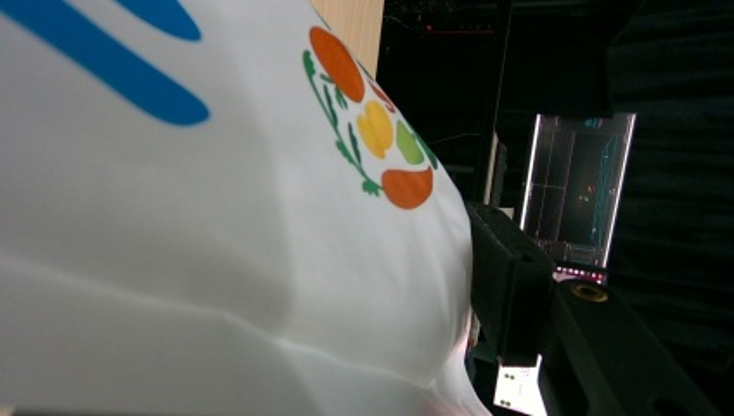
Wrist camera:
Q1. Depth of the spot at (x=615, y=97) from the viewer? Roughly is fine. Reply in plain English.
A1. It's 1.4 metres away.

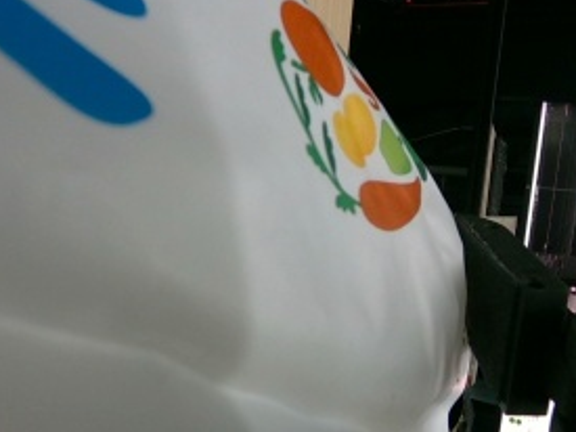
Q2. Depth of the spot at (x=365, y=22) from the viewer? Roughly is fine. Reply in plain English.
A2. It's 1.9 metres away.

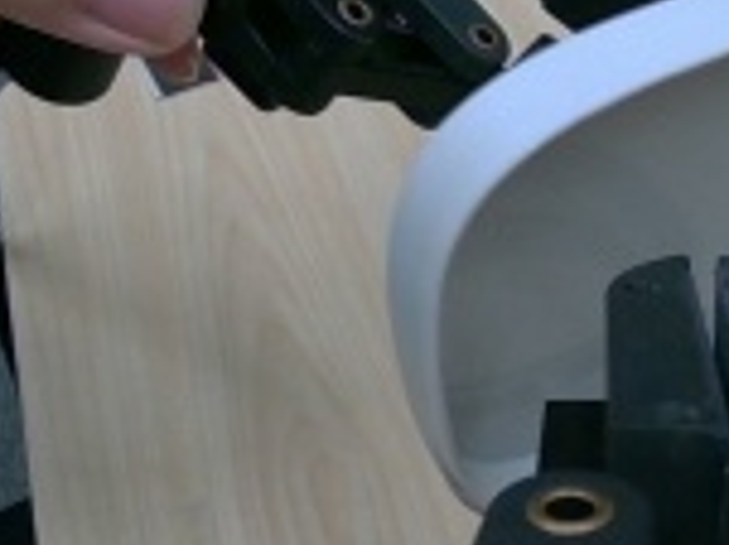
Q3. Depth of the spot at (x=253, y=407) from the viewer? Roughly is fine. Reply in plain English.
A3. It's 0.3 metres away.

